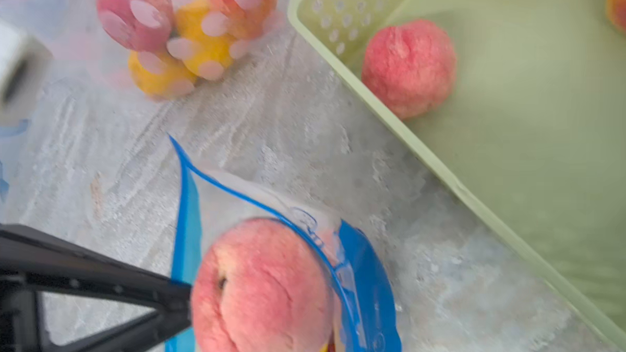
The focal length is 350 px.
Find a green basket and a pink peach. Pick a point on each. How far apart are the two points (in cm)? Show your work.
Green basket: at (594, 144), depth ≈ 24.1 cm
Pink peach: at (410, 61), depth ≈ 24.4 cm
Gap in the image plane ≈ 13.7 cm
Depth gap = 24.4 − 24.1 = 0.3 cm
Distance = √(gap in the image plane² + depth gap²) = √(13.7² + 0.3²) = 13.7 cm
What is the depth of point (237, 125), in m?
0.366
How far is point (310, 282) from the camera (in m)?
0.146
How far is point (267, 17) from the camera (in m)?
0.319
